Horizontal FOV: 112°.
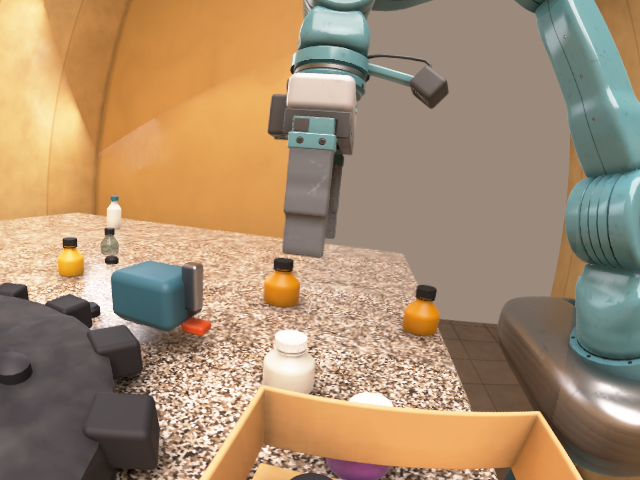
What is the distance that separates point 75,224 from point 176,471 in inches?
53.17

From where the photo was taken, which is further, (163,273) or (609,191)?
(163,273)

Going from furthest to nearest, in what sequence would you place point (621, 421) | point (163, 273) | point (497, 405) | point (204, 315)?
point (497, 405), point (204, 315), point (163, 273), point (621, 421)

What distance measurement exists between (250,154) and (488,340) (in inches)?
95.05

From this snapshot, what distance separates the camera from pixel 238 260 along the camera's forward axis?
852mm

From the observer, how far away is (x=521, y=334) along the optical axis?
40.8 cm

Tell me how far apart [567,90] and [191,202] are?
5.503 ft

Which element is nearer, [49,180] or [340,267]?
[340,267]

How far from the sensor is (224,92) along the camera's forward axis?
1.53 meters

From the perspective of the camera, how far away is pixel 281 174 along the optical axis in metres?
1.54

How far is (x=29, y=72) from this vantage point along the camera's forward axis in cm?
104.8

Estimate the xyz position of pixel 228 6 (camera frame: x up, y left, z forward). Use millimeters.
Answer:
(1319, 517, 1464)

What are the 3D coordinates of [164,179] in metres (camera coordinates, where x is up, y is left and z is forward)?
(0.336, 0.865, 1.652)

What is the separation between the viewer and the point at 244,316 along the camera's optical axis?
487 millimetres

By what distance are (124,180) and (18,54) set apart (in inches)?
39.90

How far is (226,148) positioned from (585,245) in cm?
157.4

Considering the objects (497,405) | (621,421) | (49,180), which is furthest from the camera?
(497,405)

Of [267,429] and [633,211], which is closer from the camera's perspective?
[267,429]

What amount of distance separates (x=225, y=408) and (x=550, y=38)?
0.53 metres

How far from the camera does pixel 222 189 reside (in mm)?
1599

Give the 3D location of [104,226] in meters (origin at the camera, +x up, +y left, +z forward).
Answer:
(0.056, 0.894, 1.149)

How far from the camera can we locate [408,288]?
738 millimetres

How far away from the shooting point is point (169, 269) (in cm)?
36.4
